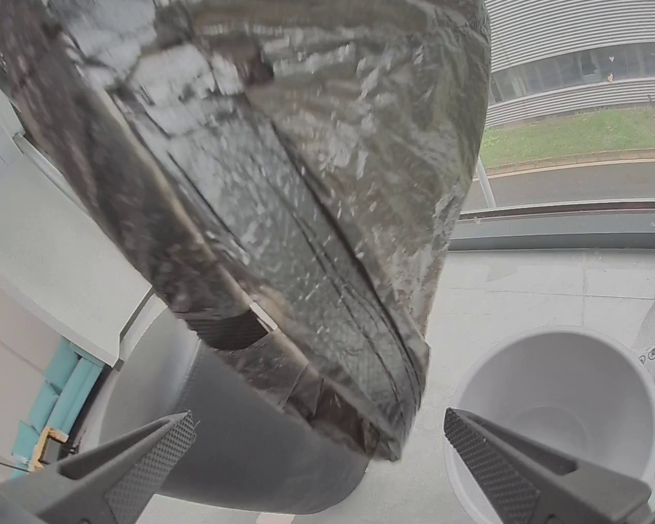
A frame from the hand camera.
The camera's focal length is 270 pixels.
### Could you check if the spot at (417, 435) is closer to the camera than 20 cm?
No

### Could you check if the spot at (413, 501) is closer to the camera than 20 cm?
No

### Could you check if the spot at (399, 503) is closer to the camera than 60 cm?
Yes

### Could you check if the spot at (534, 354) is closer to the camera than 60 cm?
Yes

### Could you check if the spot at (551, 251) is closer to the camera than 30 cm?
No

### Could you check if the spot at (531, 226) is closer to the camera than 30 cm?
No

